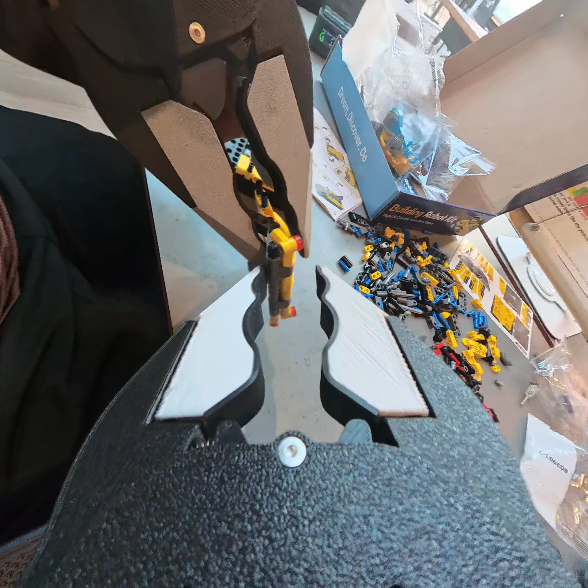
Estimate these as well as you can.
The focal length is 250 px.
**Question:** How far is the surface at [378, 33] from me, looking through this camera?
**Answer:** roughly 0.304m

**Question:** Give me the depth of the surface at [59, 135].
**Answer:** roughly 0.301m

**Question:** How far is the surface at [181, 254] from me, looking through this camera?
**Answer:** roughly 0.210m

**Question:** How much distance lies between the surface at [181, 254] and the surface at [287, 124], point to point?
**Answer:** roughly 0.137m

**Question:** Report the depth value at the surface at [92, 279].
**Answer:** roughly 0.317m

